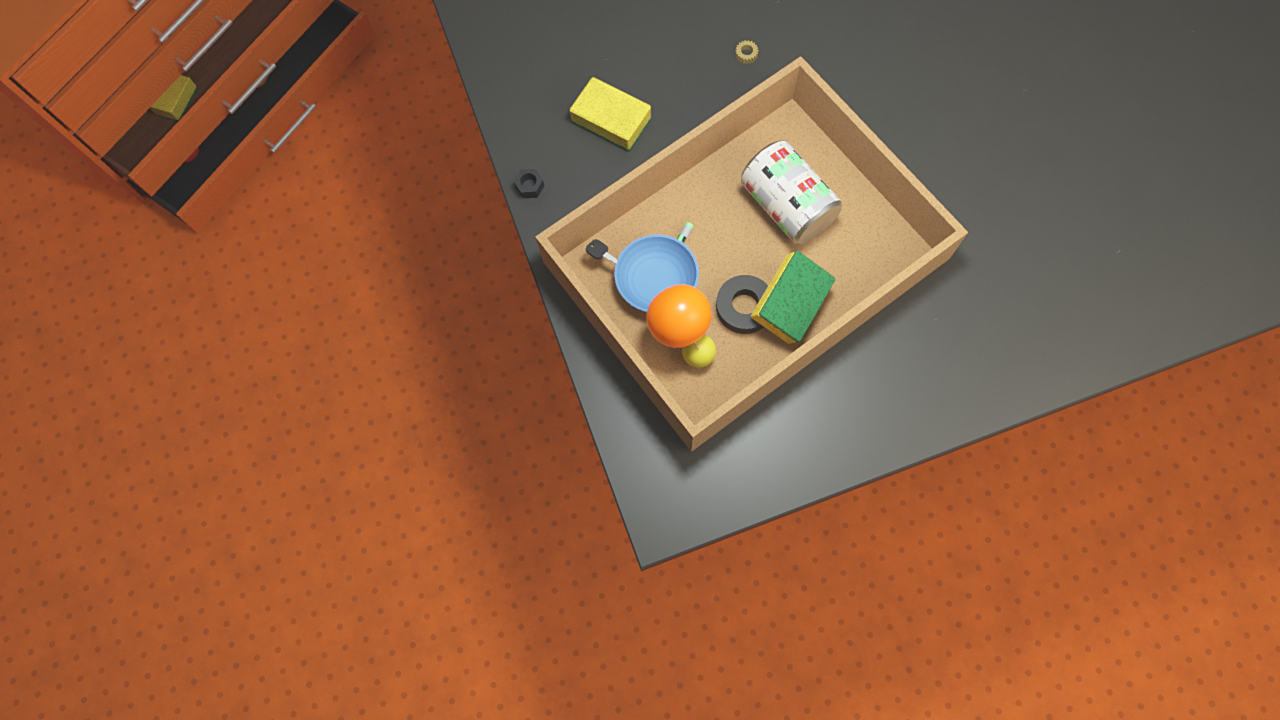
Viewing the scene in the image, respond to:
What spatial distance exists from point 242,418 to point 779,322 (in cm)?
123.5

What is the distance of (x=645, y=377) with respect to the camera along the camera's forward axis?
105.0cm

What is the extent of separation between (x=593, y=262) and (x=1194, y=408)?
1.32 meters

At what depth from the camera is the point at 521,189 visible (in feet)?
3.89

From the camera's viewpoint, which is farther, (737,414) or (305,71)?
(305,71)

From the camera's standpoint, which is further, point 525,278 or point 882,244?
point 525,278

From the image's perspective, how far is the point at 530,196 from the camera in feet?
3.93

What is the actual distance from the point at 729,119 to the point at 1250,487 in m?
1.32

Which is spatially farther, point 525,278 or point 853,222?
point 525,278

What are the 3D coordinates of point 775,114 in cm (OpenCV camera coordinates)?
(17.6, -31.8, 122.5)

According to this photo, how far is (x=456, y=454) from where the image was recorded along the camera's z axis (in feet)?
6.02

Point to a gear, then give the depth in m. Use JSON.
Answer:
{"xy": [746, 57], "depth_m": 1.244}

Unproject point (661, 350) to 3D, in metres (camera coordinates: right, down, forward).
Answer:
(0.026, -0.011, 1.132)

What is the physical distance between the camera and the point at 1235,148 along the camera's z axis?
3.921 ft

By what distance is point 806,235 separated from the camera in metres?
1.13

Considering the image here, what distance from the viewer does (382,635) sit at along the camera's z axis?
1.74 meters

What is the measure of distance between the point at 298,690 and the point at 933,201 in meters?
1.38

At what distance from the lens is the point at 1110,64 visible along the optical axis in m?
1.24

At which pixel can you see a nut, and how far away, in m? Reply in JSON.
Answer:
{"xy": [529, 176], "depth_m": 1.201}
